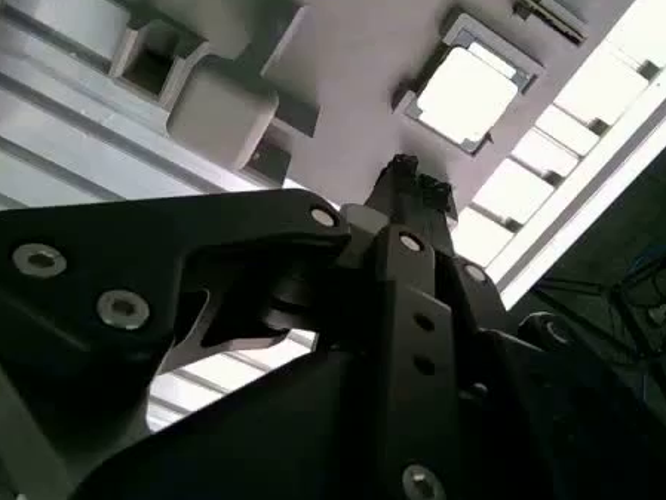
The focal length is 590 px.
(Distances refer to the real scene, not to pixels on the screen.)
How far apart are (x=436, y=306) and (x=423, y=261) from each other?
0.062ft

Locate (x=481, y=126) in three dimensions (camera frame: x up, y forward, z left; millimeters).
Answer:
(67, 318, -81)

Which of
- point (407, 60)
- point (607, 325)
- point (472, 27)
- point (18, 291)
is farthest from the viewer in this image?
point (607, 325)

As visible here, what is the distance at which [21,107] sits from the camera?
35.1cm

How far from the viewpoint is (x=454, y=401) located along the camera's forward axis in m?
0.080

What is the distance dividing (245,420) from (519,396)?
1.60 inches

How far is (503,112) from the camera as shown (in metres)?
0.313

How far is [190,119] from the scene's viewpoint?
19.4cm

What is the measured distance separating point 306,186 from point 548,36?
0.160m

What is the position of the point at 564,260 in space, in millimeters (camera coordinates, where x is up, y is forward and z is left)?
(-25, 1380, -553)

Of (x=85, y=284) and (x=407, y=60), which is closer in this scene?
(x=85, y=284)

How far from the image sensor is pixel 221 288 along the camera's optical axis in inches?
4.11

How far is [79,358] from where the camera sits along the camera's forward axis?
7.0cm

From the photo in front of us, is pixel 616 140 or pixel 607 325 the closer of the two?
pixel 616 140

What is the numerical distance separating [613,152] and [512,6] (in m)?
0.111

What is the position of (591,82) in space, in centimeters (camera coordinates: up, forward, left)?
(9.4, 32.2, -14.5)

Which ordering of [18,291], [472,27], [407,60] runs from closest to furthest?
[18,291] < [472,27] < [407,60]

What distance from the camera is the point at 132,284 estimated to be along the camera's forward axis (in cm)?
8.1

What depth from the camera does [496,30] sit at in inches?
11.97

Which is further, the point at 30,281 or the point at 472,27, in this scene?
the point at 472,27

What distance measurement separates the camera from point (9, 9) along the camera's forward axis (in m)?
0.321

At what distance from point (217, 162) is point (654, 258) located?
1.302 m

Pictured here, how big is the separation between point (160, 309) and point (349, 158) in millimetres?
280
